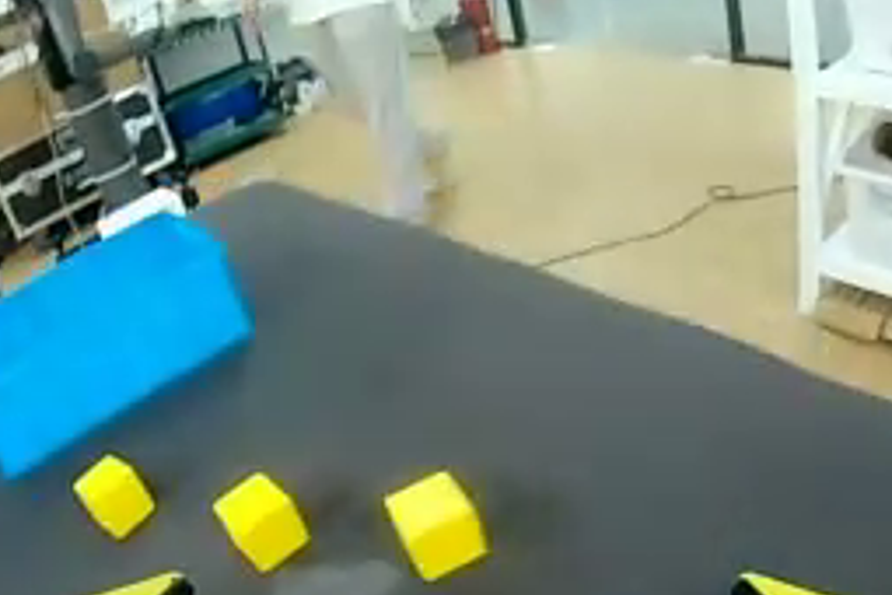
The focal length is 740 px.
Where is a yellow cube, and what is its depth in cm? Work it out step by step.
Position in the image: (439, 526)
Edge pixels: (417, 483), (457, 564)
Span in pixels = sqrt((457 - 417)^2 + (564 - 483)^2) = 90 px
Physical span: about 4.0 cm
Depth = focal length * physical span / span in pixels = 740 * 4.0 / 90 = 32.9 cm
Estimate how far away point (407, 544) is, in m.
0.300
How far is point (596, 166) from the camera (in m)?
2.481
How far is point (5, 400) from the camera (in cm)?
41.4
